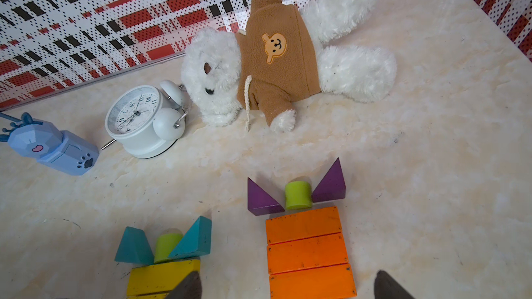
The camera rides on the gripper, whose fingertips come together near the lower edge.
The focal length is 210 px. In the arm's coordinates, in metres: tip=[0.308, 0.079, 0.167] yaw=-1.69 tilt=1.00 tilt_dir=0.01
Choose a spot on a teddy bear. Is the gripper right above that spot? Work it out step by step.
Teddy bear: pixel (262, 68)
Spot straight below the gripper: (312, 292)
Gap right in the image ~ -0.048 m
Gap up in the image ~ 0.256 m
Image right, in the arm's axes = (cos(yaw), sin(yaw)) = (cos(-1.69), sin(-1.69)) = (-0.119, -0.993)
Image up, in the arm's axes = (-sin(yaw), cos(yaw)) = (0.993, -0.119)
Move = gap right * image right + gap up * image up = -0.048 * (-0.119, -0.993) + 0.256 * (0.993, -0.119) = (0.260, 0.017) m
New position = tip + move = (0.308, 0.079) + (0.260, 0.017) = (0.568, 0.096) m
Distance to move = sqrt(0.260**2 + 0.017**2) = 0.261 m
Lined up (within 0.02 m)? 0.261 >= 0.02, so no
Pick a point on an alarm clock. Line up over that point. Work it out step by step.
Alarm clock: pixel (145, 124)
Spot straight below the gripper: (312, 292)
Gap right in the image ~ -0.239 m
Gap up in the image ~ 0.208 m
Image right, in the arm's axes = (cos(yaw), sin(yaw)) = (cos(-1.69), sin(-1.69)) = (-0.119, -0.993)
Image up, in the arm's axes = (-sin(yaw), cos(yaw)) = (0.993, -0.119)
Move = gap right * image right + gap up * image up = -0.239 * (-0.119, -0.993) + 0.208 * (0.993, -0.119) = (0.235, 0.213) m
New position = tip + move = (0.308, 0.079) + (0.235, 0.213) = (0.543, 0.292) m
Distance to move = sqrt(0.235**2 + 0.213**2) = 0.317 m
Lined up to begin with (within 0.02 m)? 0.317 >= 0.02, so no
